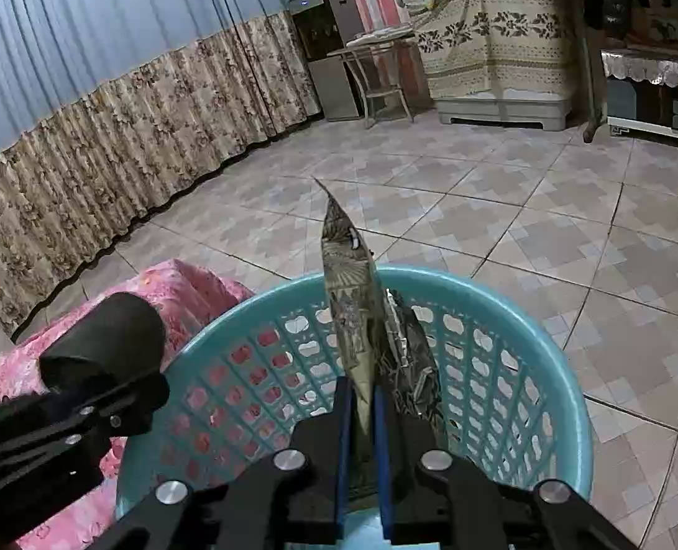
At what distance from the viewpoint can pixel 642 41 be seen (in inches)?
44.70

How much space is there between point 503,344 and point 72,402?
22.7cm

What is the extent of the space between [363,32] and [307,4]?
45.7 cm

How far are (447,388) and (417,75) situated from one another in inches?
95.24

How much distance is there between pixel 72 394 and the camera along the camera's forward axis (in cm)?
14.8

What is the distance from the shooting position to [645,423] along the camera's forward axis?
1.600 feet

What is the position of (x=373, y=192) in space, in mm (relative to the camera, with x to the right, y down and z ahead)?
(135, -331, 1513)

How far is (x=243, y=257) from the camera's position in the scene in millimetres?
1430

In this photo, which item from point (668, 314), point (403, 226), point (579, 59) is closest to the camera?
point (668, 314)

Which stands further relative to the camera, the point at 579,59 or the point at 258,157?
the point at 258,157

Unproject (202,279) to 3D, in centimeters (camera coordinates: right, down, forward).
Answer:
(-17.9, 0.5, 48.2)

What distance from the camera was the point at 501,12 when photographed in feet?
4.278

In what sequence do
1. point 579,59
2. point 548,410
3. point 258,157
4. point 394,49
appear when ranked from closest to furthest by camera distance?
point 548,410
point 579,59
point 394,49
point 258,157

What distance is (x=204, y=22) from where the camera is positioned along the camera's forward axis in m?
2.086

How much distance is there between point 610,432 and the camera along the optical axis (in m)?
0.512

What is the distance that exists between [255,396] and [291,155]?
2.208 meters

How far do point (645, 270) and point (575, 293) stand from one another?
0.229m

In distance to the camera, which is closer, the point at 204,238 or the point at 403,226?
the point at 403,226

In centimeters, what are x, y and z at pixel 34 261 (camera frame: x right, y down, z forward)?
(-186.3, -9.8, 178.9)

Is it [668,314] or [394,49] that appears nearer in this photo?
[668,314]

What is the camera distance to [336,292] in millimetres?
127

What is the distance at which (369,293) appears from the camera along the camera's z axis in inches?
4.92

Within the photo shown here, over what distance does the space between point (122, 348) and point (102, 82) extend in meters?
2.451
